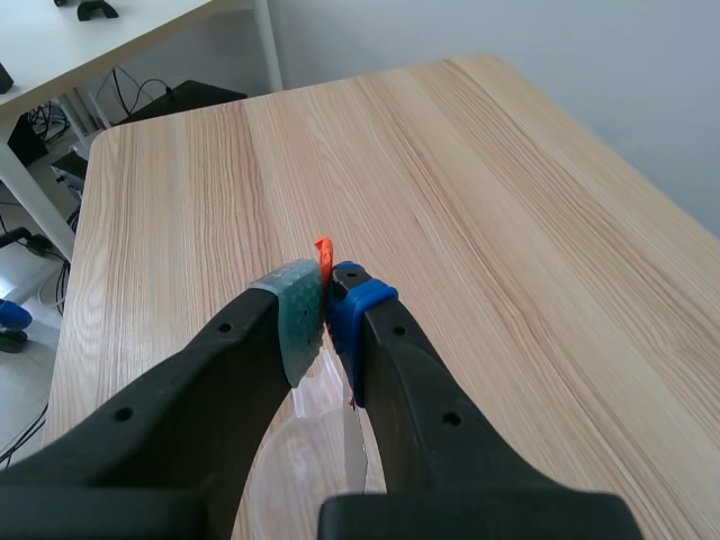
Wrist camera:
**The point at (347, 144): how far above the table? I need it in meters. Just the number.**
0.000

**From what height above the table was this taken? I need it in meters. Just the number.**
0.311

